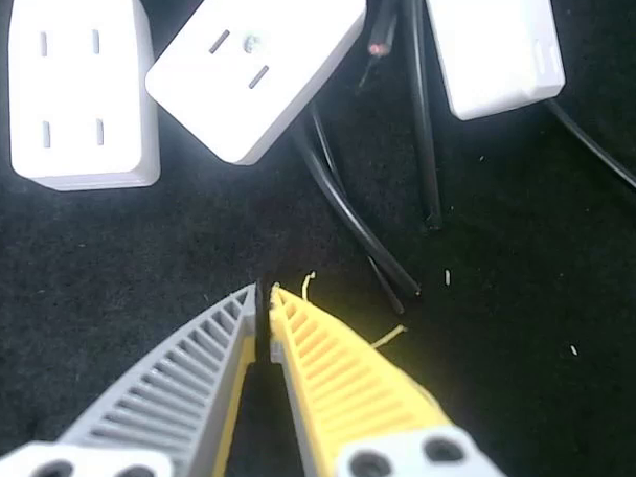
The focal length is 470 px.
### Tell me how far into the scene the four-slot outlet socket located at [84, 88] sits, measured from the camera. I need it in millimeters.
119

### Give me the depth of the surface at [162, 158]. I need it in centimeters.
13.8

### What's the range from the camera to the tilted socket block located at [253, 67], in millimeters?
117

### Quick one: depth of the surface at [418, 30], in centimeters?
13.8

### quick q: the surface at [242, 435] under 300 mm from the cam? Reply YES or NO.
YES

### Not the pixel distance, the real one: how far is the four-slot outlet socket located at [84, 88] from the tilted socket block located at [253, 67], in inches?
1.7

